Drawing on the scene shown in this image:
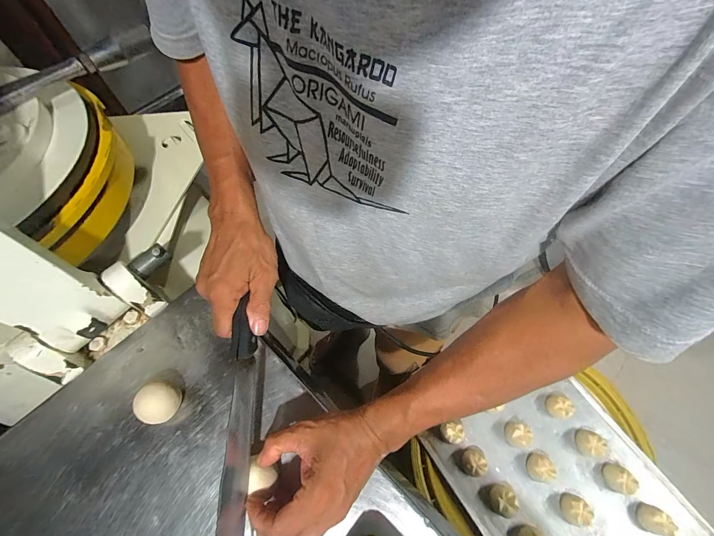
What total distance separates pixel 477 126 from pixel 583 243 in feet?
0.368

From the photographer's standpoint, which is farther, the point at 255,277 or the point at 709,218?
the point at 255,277

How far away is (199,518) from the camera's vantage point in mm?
325

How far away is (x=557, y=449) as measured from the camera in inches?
23.56

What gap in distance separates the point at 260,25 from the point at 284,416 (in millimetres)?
360

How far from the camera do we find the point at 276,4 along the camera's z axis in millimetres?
166

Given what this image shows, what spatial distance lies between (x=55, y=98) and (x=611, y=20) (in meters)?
0.620

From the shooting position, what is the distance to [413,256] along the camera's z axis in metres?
0.261

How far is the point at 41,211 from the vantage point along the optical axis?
1.220ft

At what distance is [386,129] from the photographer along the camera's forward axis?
0.179 meters

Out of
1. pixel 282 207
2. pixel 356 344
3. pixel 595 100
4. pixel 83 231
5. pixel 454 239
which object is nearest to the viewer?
pixel 595 100

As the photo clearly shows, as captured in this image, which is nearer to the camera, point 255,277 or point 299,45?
point 299,45

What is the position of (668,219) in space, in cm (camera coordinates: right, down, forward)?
(14.6, -2.3, 15.1)

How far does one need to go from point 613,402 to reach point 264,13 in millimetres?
828

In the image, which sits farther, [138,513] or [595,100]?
[138,513]

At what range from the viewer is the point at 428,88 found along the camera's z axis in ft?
0.497

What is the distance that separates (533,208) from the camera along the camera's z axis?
0.590 feet

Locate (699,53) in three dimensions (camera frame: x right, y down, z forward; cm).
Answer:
(10.8, -6.8, 10.2)

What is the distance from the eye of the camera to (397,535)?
0.316 meters

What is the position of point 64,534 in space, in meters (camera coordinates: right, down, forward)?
(-0.291, 0.264, 0.320)

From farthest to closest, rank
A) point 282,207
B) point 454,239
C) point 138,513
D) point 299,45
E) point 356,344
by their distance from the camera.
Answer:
1. point 356,344
2. point 138,513
3. point 282,207
4. point 454,239
5. point 299,45

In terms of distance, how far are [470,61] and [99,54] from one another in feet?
1.750

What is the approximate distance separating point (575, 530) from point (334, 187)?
695mm
